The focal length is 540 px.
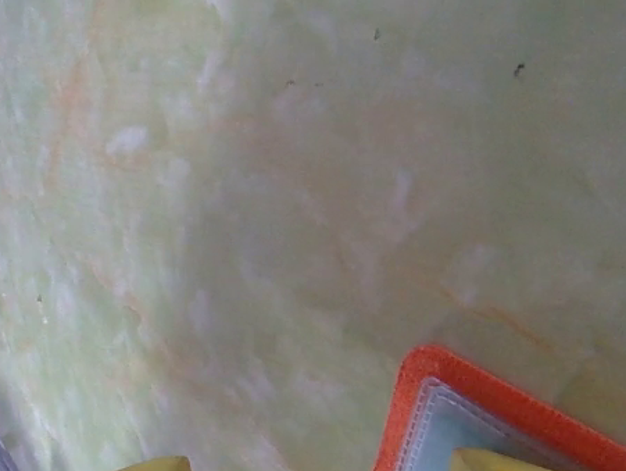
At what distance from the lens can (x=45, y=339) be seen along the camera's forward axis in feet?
0.940

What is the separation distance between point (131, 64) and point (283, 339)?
0.098 metres

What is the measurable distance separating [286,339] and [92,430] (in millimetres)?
172

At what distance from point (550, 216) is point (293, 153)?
58 mm

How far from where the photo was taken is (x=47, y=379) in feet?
0.971

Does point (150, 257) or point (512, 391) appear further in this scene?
point (150, 257)

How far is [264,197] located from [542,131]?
0.068 meters

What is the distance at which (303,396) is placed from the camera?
13.2cm

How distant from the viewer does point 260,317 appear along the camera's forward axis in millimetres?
140

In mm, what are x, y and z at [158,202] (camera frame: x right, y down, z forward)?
(-48, -10, 169)

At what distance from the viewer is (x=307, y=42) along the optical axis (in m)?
0.113

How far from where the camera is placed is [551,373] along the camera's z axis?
85 millimetres

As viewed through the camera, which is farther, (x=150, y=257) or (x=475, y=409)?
(x=150, y=257)

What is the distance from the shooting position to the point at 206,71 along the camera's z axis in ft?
0.459

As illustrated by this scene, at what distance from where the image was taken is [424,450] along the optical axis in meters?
0.105

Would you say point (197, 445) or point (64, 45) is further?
point (64, 45)

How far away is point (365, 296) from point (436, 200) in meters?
0.027

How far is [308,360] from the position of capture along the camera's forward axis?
0.420 feet

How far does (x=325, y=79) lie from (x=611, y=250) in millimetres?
62

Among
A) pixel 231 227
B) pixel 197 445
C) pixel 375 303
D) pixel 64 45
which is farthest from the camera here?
pixel 64 45

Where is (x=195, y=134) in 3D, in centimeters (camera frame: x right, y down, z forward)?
(-3.2, -2.7, 14.8)

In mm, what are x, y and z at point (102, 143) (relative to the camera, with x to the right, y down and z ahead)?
(-75, -32, 192)

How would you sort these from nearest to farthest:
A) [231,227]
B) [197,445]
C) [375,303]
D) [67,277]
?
1. [375,303]
2. [231,227]
3. [197,445]
4. [67,277]
